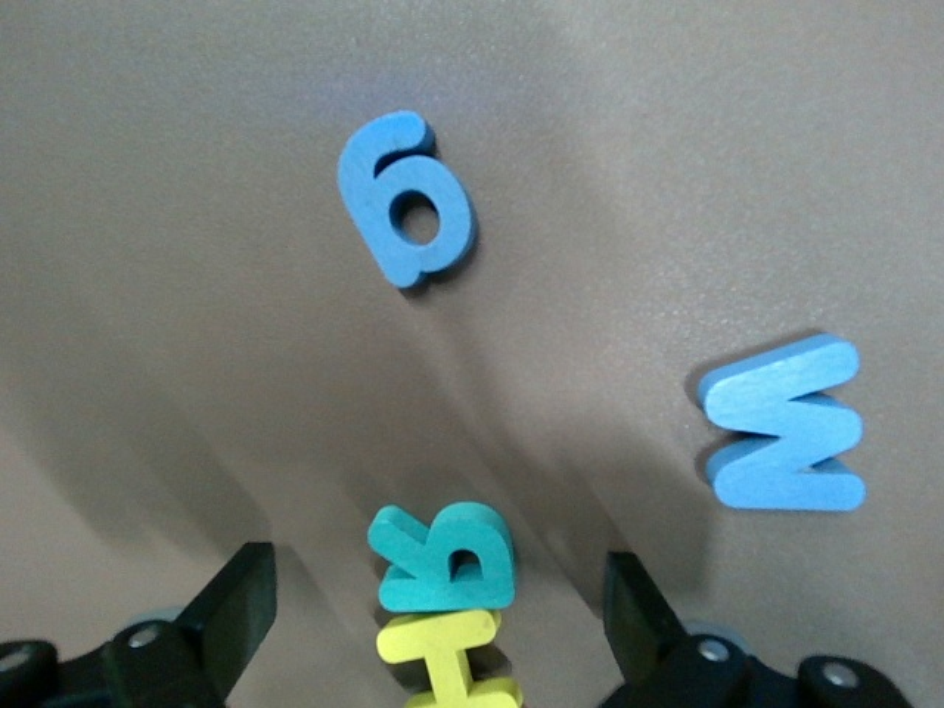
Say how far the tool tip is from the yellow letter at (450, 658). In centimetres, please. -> Distance is 2.5cm.
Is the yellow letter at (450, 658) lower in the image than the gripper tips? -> Yes.
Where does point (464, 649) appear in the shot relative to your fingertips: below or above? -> Point (464, 649) appears below the fingertips in the shot.
